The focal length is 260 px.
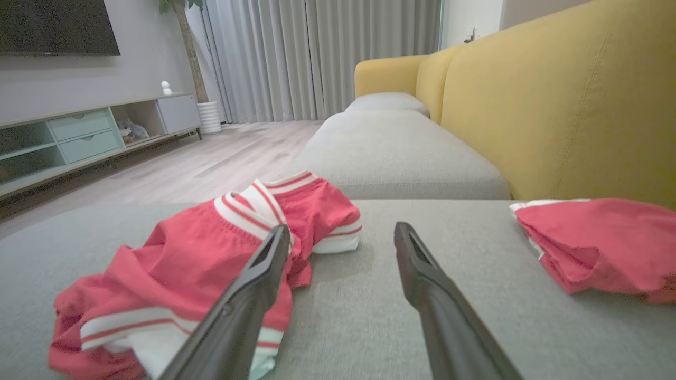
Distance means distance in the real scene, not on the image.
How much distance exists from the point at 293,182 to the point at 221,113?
4.141 meters

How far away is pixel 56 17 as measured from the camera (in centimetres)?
167.4

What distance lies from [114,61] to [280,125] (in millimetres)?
1686

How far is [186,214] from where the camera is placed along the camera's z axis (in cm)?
20.5

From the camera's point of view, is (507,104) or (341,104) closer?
(507,104)

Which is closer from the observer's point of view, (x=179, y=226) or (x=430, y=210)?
(x=179, y=226)

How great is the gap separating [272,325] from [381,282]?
108 millimetres

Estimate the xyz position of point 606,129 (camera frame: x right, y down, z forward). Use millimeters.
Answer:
(461, -140, 427)

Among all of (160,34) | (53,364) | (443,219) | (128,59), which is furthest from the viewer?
(160,34)

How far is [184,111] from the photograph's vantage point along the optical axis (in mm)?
2604

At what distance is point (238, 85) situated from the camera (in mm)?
3579

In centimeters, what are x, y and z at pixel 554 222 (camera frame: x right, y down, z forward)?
(22.7, 1.2, 26.7)

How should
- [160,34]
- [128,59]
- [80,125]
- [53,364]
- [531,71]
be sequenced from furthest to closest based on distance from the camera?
1. [160,34]
2. [128,59]
3. [80,125]
4. [531,71]
5. [53,364]

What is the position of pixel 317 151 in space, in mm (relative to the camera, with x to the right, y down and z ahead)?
(-63, -177, 771)

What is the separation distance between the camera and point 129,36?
2334 millimetres

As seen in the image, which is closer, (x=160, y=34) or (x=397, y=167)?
(x=397, y=167)

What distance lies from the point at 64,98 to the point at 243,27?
7.282ft

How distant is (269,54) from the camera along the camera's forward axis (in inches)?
132.18

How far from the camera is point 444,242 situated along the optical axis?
299mm

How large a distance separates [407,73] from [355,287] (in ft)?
8.813

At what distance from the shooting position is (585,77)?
42.2cm

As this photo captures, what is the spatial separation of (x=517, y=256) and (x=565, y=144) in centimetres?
35.4

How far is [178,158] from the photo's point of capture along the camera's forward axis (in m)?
2.283
